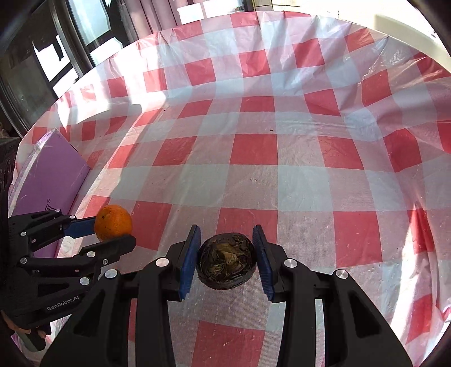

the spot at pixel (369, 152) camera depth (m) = 0.174
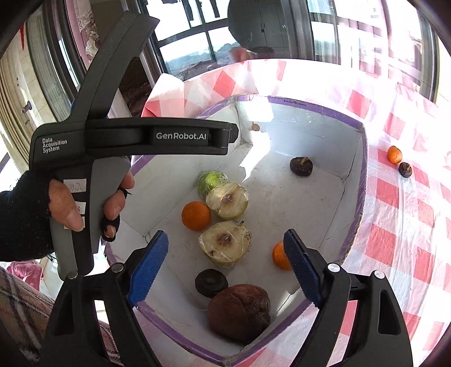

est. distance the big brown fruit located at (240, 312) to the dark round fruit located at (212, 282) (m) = 0.063
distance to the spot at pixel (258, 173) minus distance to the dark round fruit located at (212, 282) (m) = 0.136
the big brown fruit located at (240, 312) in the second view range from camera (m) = 0.128
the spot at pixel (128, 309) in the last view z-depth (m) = 0.046
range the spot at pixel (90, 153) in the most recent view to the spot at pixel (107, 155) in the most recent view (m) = 0.011
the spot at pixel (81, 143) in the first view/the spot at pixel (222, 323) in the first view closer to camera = spot at pixel (222, 323) in the first view
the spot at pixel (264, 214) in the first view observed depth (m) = 0.163
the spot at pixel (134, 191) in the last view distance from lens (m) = 0.241
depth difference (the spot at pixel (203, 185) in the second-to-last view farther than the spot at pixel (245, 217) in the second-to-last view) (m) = 0.031
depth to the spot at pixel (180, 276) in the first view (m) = 0.073
